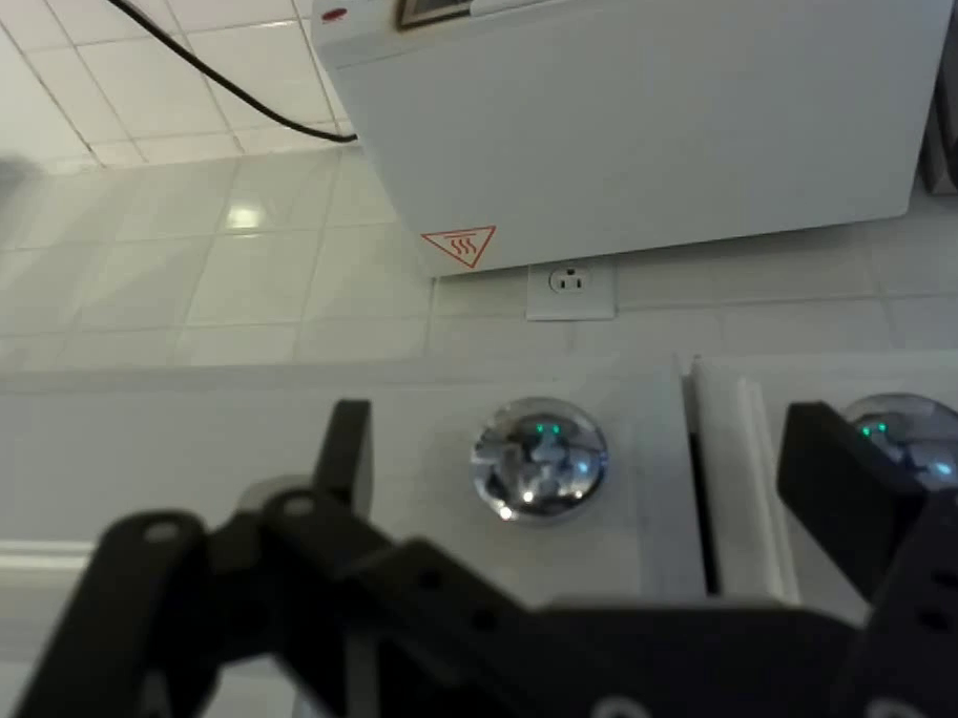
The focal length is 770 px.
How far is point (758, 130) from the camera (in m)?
0.49
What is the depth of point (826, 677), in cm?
8.4
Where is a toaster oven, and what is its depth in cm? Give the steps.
Location: (645, 120)
Edge pixels: (349, 119), (925, 119)
Span in pixels = 925 - 349 = 576 px
Real span ≈ 36.1 cm
Depth = focal length × real span / span in pixels = 770 × 36.1 / 576 = 48.3 cm
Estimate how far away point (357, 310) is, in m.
0.66
